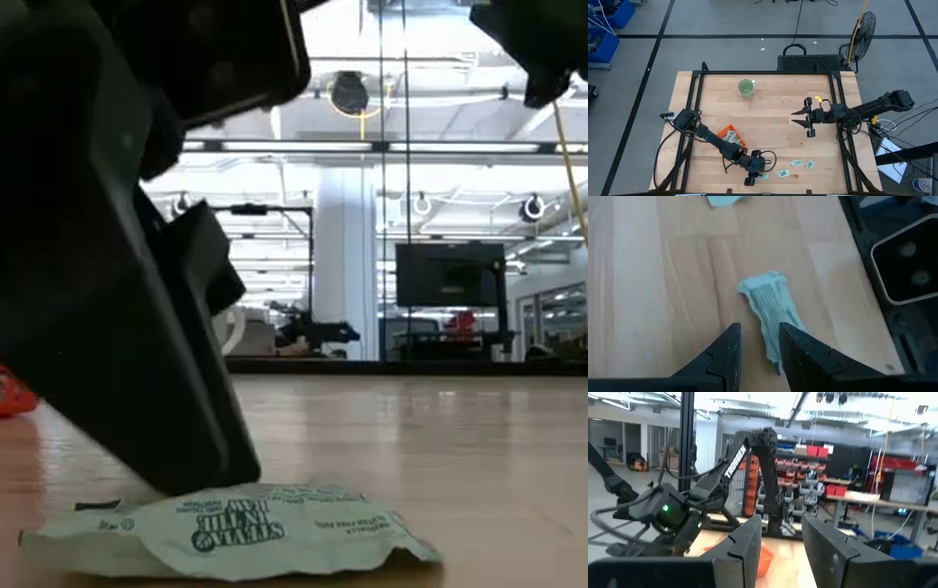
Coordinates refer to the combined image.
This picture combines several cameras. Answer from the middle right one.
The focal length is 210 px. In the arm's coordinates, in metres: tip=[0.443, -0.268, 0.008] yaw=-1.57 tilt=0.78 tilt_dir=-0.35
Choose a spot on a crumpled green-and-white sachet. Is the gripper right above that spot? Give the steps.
Crumpled green-and-white sachet: pixel (771, 314)
Where the gripper would land: (755, 330)
Gap right in the image ≈ 0.007 m
Gap up in the image ≈ 0.008 m
Image right, in the arm's axes = (cos(yaw), sin(yaw)) = (cos(-1.57), sin(-1.57)) = (0.001, -1.000)
Image up, in the arm's axes = (-sin(yaw), cos(yaw)) = (1.000, 0.001)
Move = gap right * image right + gap up * image up = 0.007 * (0.001, -1.000) + 0.008 * (1.000, 0.001) = (0.008, -0.007) m
Target = tip + move = (0.443, -0.268) + (0.008, -0.007) = (0.451, -0.275) m
Length of the move = sqrt(0.008^2 + (-0.007)^2) = 0.011 m
Lined up (within 0.02 m)? 0.011 < 0.02, so yes
